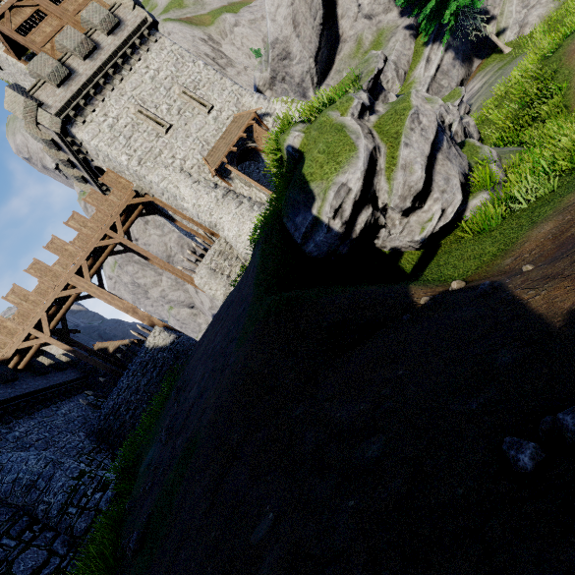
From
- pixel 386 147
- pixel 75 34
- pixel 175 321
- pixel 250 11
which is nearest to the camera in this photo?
pixel 386 147

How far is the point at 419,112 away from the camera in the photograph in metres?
8.00

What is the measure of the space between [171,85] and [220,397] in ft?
76.3

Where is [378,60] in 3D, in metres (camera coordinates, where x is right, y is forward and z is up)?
(3.44, 11.66, 8.56)

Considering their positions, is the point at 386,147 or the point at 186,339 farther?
the point at 186,339

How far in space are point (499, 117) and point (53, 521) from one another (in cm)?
2601

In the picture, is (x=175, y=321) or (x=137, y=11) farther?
(x=175, y=321)

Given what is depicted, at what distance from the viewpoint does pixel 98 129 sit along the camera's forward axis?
66.9 ft

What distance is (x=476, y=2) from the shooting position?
19888mm

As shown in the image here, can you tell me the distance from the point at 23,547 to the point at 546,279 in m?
16.0

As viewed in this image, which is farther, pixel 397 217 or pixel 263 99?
pixel 263 99

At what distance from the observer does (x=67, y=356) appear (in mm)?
28703

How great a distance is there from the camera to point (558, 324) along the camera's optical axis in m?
3.20

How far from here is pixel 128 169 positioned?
2120 centimetres

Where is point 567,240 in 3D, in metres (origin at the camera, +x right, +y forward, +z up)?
(4.65, 5.15, 0.79)

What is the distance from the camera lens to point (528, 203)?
7848mm

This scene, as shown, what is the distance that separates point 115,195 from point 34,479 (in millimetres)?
17913

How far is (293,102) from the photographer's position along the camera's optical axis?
2285 centimetres

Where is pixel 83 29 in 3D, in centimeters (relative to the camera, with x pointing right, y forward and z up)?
(-1386, 2123, 1751)

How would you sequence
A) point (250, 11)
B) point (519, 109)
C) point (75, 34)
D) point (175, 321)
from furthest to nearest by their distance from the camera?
point (175, 321), point (250, 11), point (75, 34), point (519, 109)

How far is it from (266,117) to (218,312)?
1497cm

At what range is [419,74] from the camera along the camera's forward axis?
23788 mm

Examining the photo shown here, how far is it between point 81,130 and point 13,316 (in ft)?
41.9
